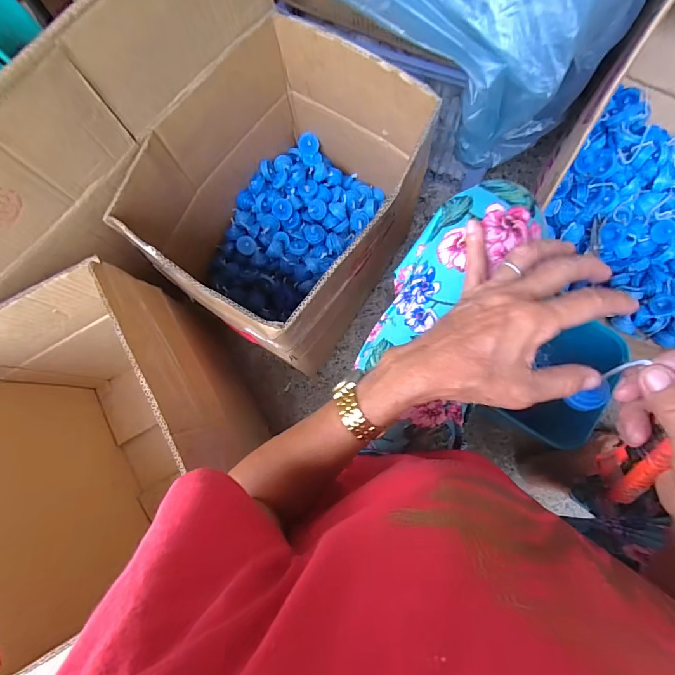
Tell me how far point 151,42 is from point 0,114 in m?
0.166

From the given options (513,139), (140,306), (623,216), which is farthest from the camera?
(623,216)

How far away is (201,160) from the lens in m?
0.569

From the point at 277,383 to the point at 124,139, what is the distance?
456 millimetres

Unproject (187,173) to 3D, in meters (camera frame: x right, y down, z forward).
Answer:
(-0.214, -0.235, 0.558)

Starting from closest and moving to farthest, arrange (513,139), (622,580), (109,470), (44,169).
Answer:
(622,580)
(44,169)
(513,139)
(109,470)

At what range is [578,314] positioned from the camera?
23.0 cm

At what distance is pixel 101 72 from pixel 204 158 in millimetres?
185

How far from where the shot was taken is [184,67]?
0.464m

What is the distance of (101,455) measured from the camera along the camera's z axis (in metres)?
0.675

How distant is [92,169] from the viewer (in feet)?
1.477

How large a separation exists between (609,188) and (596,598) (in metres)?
0.665

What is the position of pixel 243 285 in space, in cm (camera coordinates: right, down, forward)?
(-16.4, -9.1, 68.1)

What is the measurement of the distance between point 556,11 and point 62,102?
0.487 m

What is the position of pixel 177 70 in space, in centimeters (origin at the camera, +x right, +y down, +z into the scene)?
(-18.7, -31.3, 46.0)

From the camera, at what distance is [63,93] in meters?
0.378

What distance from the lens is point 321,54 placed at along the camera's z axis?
516 millimetres

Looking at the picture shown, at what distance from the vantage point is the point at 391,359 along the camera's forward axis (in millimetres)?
261

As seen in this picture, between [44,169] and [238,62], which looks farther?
[238,62]

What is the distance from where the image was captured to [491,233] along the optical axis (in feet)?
0.964

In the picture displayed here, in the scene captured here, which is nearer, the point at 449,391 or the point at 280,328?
the point at 449,391

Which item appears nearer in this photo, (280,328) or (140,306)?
(280,328)

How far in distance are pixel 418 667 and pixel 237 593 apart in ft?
0.217
